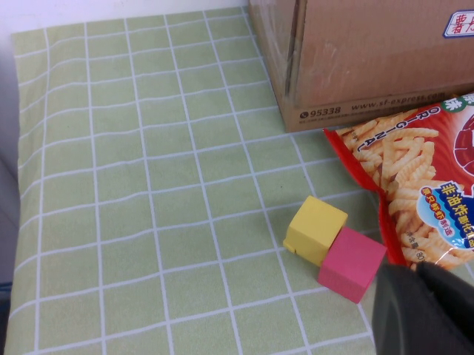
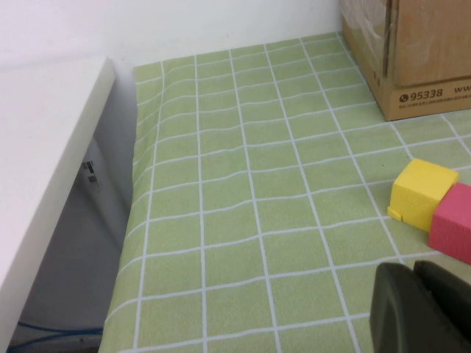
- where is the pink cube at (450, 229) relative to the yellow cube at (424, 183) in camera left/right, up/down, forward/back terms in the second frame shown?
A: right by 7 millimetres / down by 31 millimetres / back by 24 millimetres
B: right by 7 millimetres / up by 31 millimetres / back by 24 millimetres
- A
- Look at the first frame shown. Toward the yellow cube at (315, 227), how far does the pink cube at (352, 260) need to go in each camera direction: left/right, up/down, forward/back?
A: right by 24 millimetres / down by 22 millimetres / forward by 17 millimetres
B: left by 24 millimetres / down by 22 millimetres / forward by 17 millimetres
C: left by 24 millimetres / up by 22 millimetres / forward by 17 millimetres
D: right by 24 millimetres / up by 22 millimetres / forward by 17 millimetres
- C
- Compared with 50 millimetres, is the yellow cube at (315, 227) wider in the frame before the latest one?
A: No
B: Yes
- A
